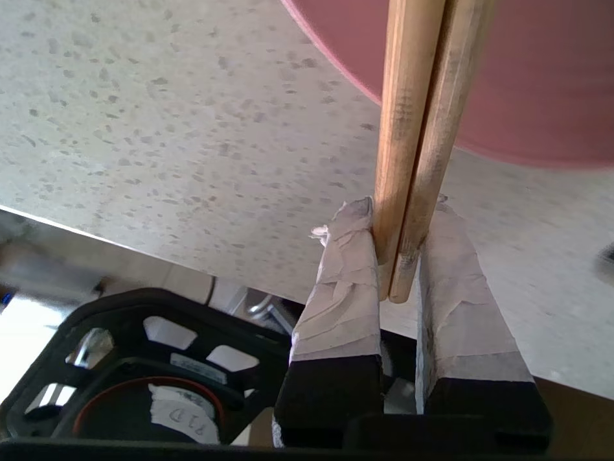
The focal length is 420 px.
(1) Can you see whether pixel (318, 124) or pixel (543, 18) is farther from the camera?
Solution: pixel (318, 124)
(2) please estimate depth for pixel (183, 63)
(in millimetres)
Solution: 135
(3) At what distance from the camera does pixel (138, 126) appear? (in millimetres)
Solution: 152
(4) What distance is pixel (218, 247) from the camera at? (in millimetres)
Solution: 196
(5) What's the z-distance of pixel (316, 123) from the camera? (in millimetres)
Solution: 147
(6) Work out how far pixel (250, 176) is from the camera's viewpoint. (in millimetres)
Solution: 165
